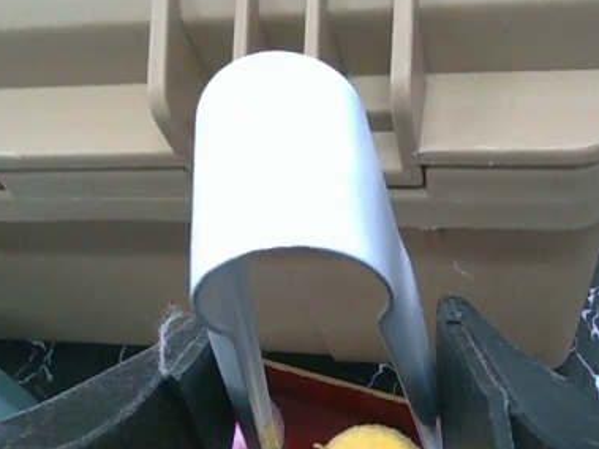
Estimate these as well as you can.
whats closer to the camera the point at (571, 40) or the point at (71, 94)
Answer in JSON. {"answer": "point at (571, 40)"}
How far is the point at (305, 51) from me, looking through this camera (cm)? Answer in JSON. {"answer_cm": 14.6}
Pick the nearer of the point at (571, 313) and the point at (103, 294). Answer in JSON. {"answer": "point at (571, 313)"}
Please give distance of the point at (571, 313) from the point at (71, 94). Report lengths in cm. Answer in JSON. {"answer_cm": 18.4}
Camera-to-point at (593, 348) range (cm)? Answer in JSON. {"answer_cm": 30.1}
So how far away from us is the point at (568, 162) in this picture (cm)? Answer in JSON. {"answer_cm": 14.4}
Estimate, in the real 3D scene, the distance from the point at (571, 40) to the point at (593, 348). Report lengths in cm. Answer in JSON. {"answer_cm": 20.0}
